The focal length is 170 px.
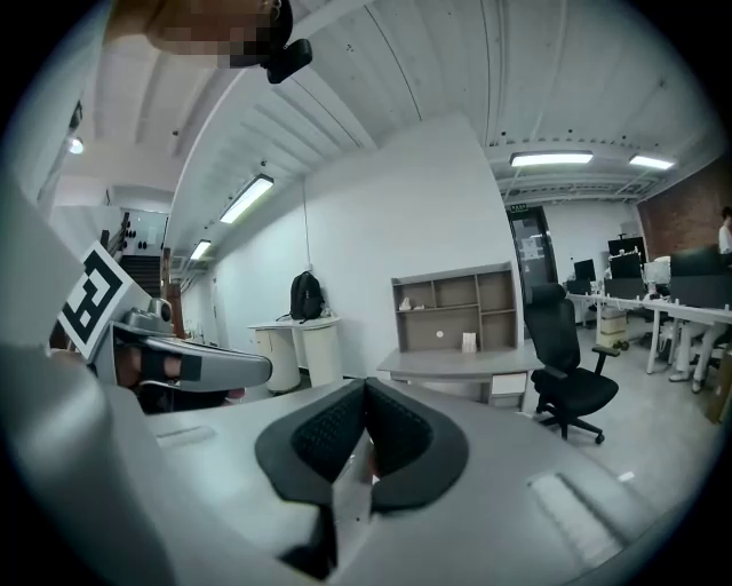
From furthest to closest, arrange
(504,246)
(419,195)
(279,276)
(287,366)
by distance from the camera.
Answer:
(279,276), (287,366), (419,195), (504,246)

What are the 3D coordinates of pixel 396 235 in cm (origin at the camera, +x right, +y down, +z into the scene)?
(26.3, -49.3, 144.2)

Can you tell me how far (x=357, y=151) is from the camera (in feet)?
5.27

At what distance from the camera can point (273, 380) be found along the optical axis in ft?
5.23

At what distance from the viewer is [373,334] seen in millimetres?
1578

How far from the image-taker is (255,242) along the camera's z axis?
2553 mm

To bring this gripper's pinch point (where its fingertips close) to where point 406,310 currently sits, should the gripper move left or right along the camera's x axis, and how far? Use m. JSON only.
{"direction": "right", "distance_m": 0.323}

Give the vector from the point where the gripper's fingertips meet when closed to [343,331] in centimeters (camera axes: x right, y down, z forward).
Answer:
(-21.9, 34.7, 162.5)

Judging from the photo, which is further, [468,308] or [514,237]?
[514,237]

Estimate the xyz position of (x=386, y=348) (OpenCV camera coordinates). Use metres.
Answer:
(0.183, 0.513, 1.524)

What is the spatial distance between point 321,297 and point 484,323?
5.040 feet

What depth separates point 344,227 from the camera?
5.541ft

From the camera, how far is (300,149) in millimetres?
1600

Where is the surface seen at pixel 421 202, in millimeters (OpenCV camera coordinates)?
(468, -759, 1322)

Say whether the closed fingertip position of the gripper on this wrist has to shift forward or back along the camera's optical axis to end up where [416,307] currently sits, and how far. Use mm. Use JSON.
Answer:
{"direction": "forward", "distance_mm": 1226}

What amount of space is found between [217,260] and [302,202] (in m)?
3.37

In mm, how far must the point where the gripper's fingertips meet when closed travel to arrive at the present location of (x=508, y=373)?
1066

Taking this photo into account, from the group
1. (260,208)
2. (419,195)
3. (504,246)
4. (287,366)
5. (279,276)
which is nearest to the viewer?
(504,246)

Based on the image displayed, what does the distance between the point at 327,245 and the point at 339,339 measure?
1006 millimetres

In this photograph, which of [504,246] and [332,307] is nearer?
[504,246]

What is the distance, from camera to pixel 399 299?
1402mm

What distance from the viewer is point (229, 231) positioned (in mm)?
3038

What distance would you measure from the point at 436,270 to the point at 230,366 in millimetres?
1383

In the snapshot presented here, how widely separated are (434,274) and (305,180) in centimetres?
199.4

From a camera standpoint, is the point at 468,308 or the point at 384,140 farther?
the point at 384,140

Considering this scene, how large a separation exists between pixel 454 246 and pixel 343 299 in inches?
43.95

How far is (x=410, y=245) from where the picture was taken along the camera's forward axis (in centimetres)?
138.9
